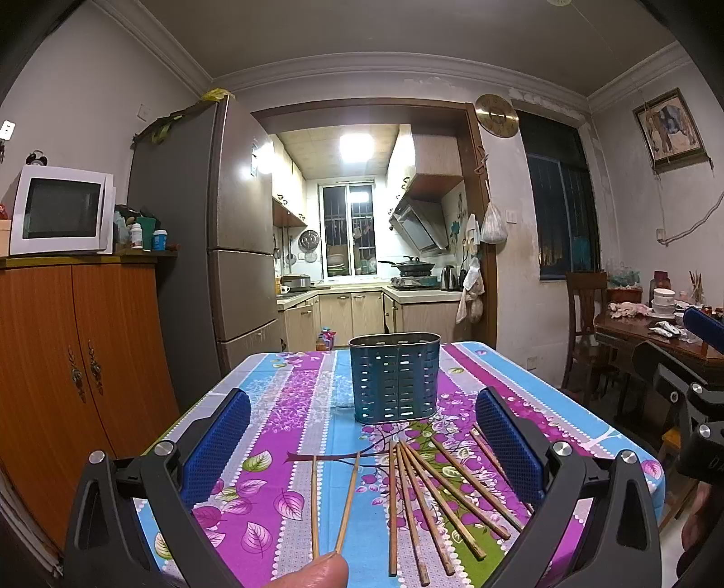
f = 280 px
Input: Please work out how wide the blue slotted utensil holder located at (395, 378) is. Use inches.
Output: The blue slotted utensil holder located at (395, 378) measures 5.6 in across.
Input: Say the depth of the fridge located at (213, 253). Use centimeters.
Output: The depth of the fridge located at (213, 253) is 91.1 cm.
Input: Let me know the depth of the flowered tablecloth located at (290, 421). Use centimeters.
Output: The depth of the flowered tablecloth located at (290, 421) is 46.0 cm.
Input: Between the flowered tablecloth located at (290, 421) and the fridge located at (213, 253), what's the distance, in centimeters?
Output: The fridge located at (213, 253) lies at a distance from the flowered tablecloth located at (290, 421) of about 73.3 cm.
